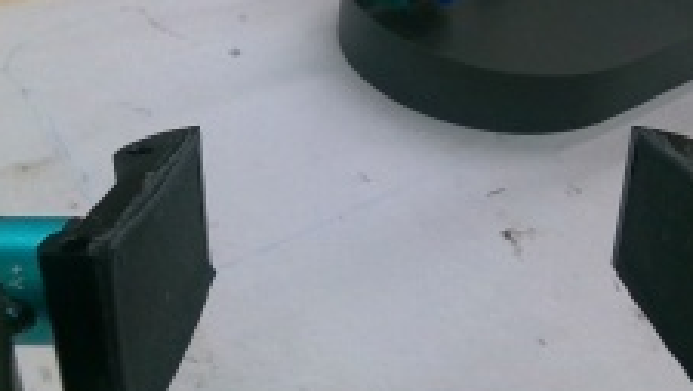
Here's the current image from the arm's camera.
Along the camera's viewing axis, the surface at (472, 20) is 35 cm out.
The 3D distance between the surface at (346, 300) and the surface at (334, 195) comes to 5 cm.
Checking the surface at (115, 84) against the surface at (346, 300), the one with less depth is the surface at (346, 300).
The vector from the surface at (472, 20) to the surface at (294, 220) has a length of 17 cm.
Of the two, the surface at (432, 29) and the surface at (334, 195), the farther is the surface at (432, 29).
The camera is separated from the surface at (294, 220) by 24 cm.
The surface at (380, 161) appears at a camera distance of 26 cm.
